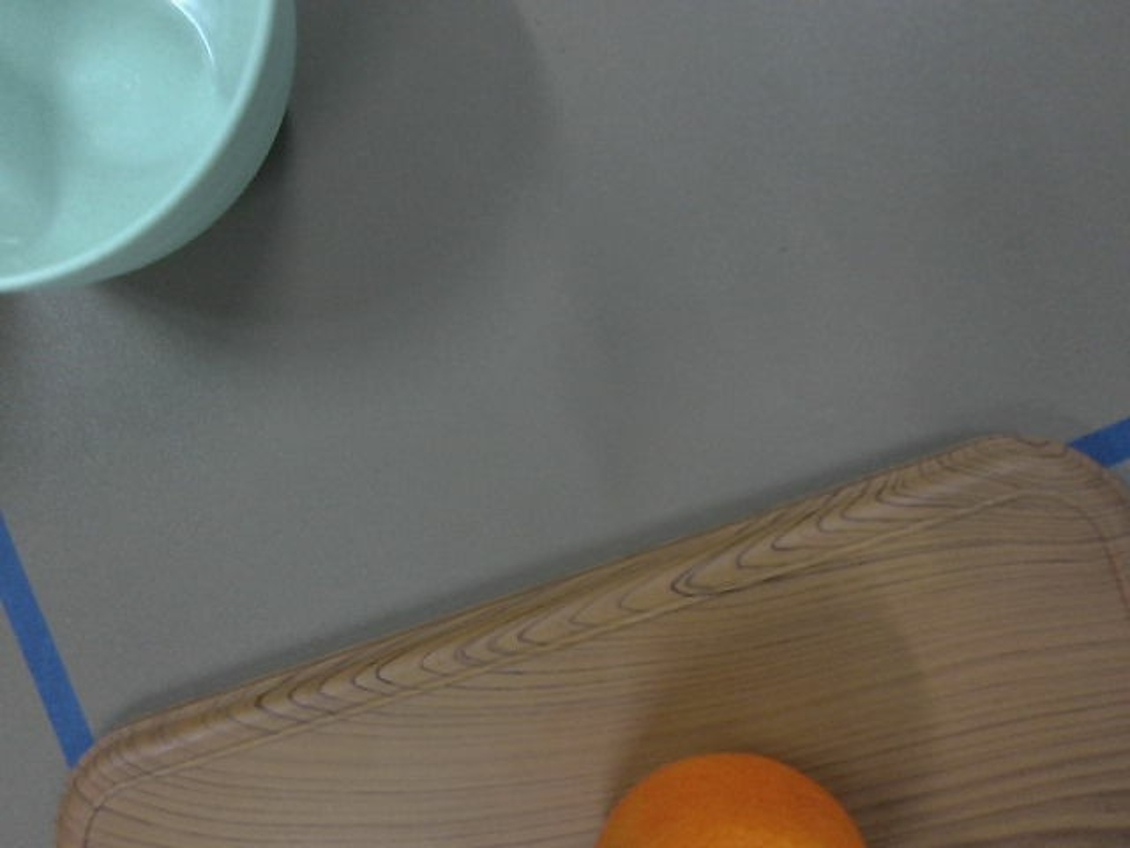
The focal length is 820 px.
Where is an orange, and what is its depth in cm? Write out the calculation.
Location: (712, 799)
Opposite edges: (622, 800), (834, 800)
Apparent size = 834 - 622 = 212 px
Actual size: about 4.5 cm
Depth = focal length * actual size / apparent size = 820 * 4.5 / 212 = 17.4 cm
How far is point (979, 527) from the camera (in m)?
0.187
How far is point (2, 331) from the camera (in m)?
0.216
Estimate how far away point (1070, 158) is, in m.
0.198
